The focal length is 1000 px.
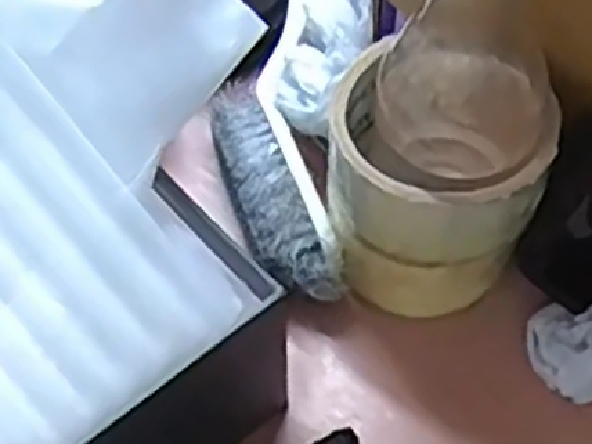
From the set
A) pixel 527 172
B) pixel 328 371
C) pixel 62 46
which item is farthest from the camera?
pixel 328 371

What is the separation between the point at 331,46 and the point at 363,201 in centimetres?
8.9

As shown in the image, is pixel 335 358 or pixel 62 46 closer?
pixel 62 46

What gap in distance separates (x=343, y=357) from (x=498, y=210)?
0.313 ft

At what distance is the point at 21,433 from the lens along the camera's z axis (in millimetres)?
295

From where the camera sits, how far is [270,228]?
1.340ft

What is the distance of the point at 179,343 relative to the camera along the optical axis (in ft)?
1.036

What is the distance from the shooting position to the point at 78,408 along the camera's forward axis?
302mm

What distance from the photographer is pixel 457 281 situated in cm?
40.6

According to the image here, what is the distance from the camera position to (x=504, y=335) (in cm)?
42.0

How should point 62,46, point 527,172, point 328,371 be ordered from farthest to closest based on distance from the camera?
point 328,371, point 527,172, point 62,46

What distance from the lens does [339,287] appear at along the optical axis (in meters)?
0.415

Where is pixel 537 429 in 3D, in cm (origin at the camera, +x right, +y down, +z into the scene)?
(9.8, 8.4, 40.1)

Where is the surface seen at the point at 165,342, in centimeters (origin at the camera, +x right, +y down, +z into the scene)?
(-4.1, 3.8, 31.4)

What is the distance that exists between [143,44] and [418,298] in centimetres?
17.0

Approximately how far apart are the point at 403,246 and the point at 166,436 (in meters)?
0.115

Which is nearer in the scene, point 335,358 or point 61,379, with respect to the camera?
point 61,379

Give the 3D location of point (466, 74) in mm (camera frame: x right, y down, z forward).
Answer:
(63, -55, 368)

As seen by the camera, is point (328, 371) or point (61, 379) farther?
point (328, 371)

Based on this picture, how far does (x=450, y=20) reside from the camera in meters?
0.332

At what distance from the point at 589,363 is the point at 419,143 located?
113 mm

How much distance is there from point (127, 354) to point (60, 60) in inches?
3.61

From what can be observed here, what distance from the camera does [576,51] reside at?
1.197 ft
